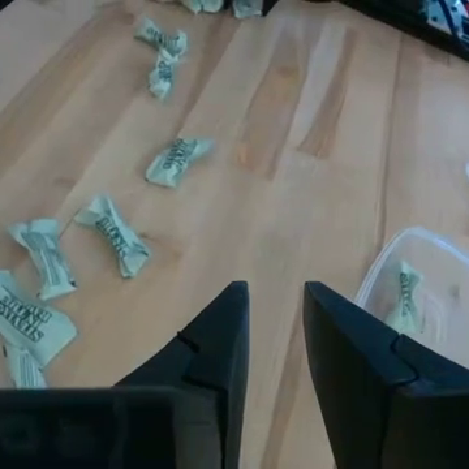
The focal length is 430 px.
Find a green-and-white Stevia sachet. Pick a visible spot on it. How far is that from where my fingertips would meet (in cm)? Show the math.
Where the fingertips would meet: pixel (286, 306), depth ≈ 10.9 cm
Green-and-white Stevia sachet: pixel (98, 215), depth ≈ 28.1 cm
Ahead = object depth - fingertip depth = 28.1 - 10.9 = 17.2 cm
Right of the fingertips ≈ -10.8 cm
Down from the fingertips ≈ -3.0 cm
Total distance = √(ahead² + right² + down²) = √(17.2² + (-10.8)² + (-3.0)²) = 20.5 cm
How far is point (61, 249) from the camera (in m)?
0.271
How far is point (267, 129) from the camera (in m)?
0.382
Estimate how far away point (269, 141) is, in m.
0.374
